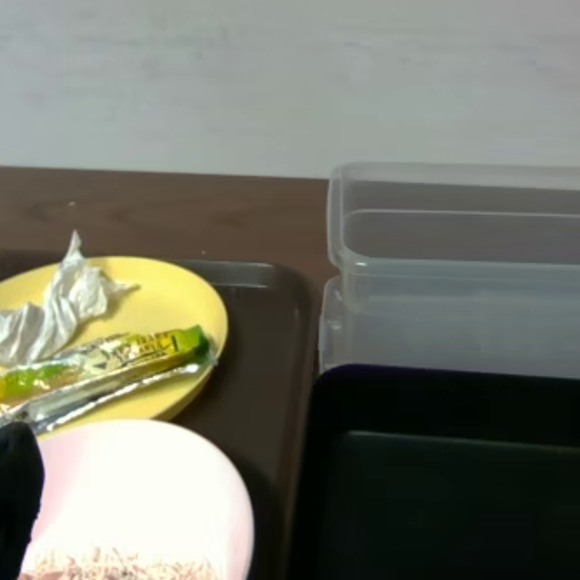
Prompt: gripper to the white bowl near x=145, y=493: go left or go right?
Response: left

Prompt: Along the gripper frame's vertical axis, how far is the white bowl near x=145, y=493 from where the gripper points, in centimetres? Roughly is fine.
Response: down by 13 centimetres

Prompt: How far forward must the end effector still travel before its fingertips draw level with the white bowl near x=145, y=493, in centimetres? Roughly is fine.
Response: 11 centimetres

